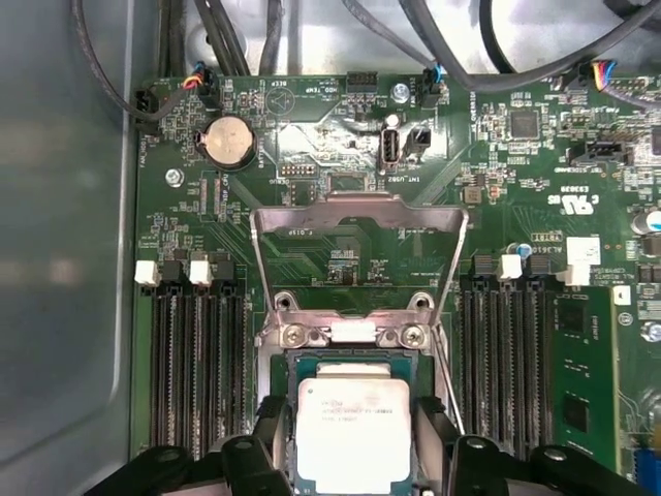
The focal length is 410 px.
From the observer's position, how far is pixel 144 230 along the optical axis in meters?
0.170

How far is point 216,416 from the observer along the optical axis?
0.534ft

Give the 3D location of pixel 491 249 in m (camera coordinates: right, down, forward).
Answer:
(0.066, -0.001, 0.166)

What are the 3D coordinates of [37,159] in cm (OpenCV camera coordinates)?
(-8.5, -2.7, 11.8)

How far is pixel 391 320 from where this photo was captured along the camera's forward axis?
0.523 ft

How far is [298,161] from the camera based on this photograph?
0.559ft

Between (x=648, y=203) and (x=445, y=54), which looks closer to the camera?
(x=445, y=54)

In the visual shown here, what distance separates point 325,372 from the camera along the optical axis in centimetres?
15.7

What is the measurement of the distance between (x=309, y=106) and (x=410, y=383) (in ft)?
0.393

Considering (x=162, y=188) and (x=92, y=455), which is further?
(x=162, y=188)

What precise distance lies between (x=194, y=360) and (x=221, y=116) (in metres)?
0.099

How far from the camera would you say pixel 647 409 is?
0.161 meters

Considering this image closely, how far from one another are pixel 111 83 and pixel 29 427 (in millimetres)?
122

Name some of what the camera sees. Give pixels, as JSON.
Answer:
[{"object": "cpu cover", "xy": [356, 208]}]

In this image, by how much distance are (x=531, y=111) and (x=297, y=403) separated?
0.497 ft

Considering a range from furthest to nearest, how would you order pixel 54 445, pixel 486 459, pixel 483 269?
pixel 483 269 > pixel 54 445 > pixel 486 459

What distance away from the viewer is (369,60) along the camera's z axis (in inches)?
7.31

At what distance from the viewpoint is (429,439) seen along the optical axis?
0.426 feet
